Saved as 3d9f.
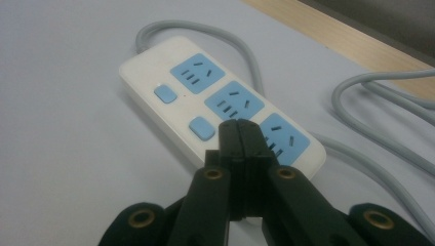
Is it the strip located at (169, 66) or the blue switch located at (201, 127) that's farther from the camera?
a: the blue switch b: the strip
b: the strip

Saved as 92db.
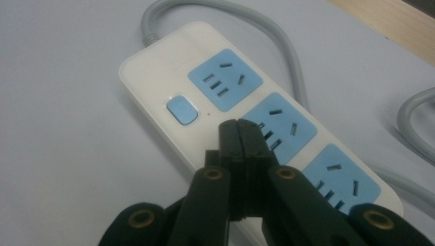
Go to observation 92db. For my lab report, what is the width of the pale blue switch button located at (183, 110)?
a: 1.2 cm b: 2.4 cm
a: 1.2 cm

